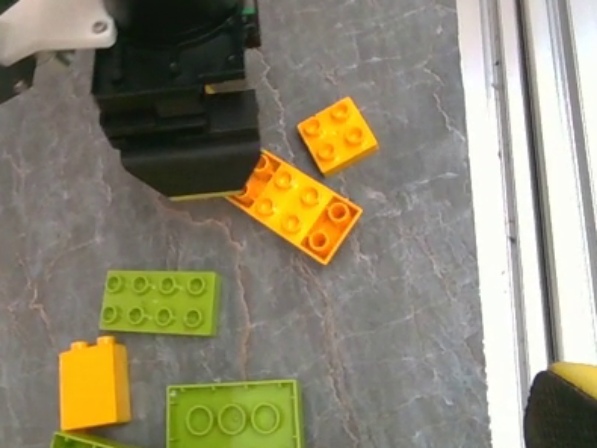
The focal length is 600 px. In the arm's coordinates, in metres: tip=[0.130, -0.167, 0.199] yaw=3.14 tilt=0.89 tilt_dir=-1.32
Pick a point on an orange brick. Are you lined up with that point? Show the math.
Orange brick: pixel (94, 373)
Where the gripper would land, going straight down: (378, 406)
Offset right in the picture ≈ -0.138 m
Offset up in the picture ≈ 0.017 m
Picture right, in the arm's axes = (cos(yaw), sin(yaw)) = (cos(3.14), sin(3.14)) = (-1.000, 0.002)
Picture up, in the arm's axes = (-sin(yaw), cos(yaw)) = (-0.002, -1.000)
Move = offset right × picture right + offset up × picture up = -0.138 × (-1.000, 0.002) + 0.017 × (-0.002, -1.000) = (0.138, -0.017) m
Goal = tip + move = (0.130, -0.167) + (0.138, -0.017) = (0.268, -0.184) m
Distance to move = √(0.138² + (-0.017)²) = 0.139 m
Lined up (within 0.02 m)? 0.139 ≥ 0.02, so no
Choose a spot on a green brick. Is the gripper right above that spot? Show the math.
Green brick: pixel (228, 418)
Where the gripper would land, going straight down: (378, 406)
Offset right in the picture ≈ -0.068 m
Offset up in the picture ≈ -0.005 m
Picture right, in the arm's axes = (cos(yaw), sin(yaw)) = (cos(3.14), sin(3.14)) = (-1.000, 0.002)
Picture up, in the arm's axes = (-sin(yaw), cos(yaw)) = (-0.002, -1.000)
Move = offset right × picture right + offset up × picture up = -0.068 × (-1.000, 0.002) + (-0.005) × (-0.002, -1.000) = (0.068, 0.005) m
Goal = tip + move = (0.130, -0.167) + (0.068, 0.005) = (0.198, -0.162) m
Distance to move = √(0.068² + 0.005²) = 0.068 m
Lined up (within 0.02 m)? 0.068 ≥ 0.02, so no
